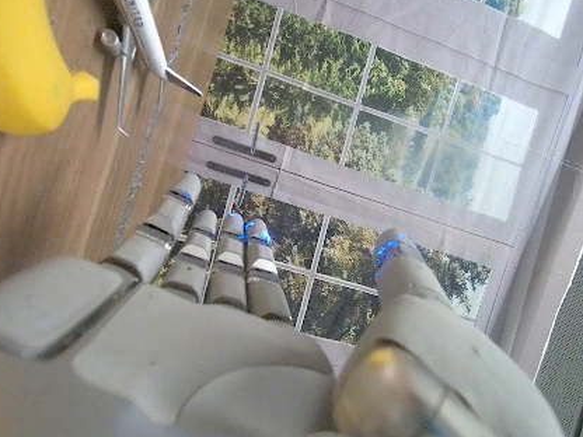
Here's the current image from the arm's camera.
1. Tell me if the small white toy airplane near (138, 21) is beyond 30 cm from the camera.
no
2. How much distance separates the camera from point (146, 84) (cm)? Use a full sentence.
Seen from the camera, point (146, 84) lies at a depth of 28.4 cm.
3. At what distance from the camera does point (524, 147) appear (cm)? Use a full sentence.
Point (524, 147) is at a depth of 71.6 cm.
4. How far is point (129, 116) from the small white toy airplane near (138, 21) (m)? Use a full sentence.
Going straight from point (129, 116) to the small white toy airplane near (138, 21) covers 0.097 m.
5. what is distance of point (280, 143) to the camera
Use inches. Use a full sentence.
The camera is separated from point (280, 143) by 24.5 in.
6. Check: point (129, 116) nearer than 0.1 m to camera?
no
